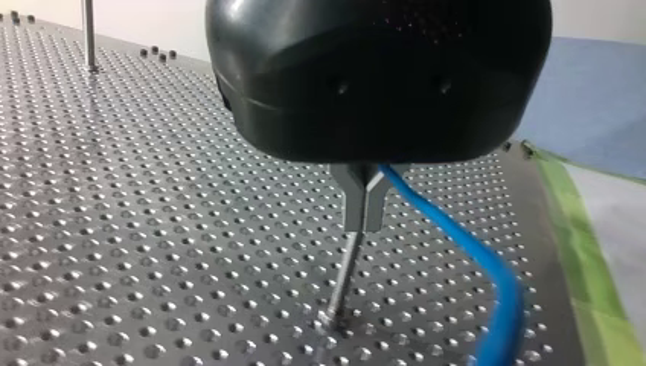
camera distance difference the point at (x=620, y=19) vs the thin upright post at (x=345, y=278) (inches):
29.3
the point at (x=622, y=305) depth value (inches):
13.7
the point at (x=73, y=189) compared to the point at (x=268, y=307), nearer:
point at (x=268, y=307)
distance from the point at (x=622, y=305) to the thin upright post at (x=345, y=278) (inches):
9.2
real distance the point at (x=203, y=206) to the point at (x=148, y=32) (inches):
35.4
